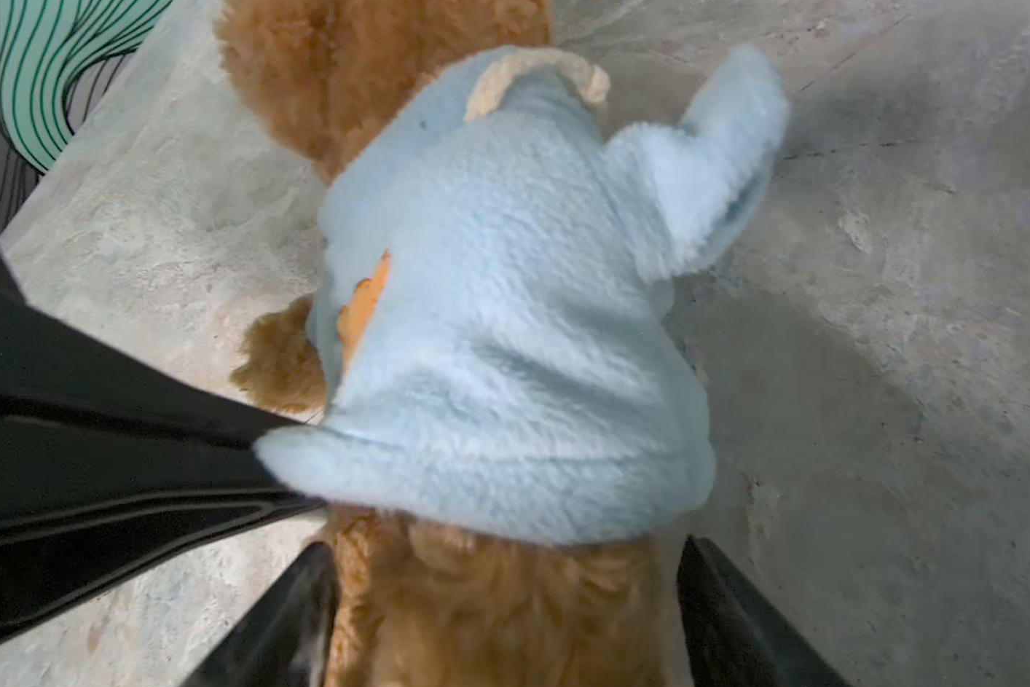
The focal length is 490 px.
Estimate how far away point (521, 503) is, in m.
0.079
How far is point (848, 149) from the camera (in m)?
0.174
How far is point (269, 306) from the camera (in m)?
0.276
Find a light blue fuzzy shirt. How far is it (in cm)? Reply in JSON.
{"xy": [517, 414], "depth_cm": 7.8}
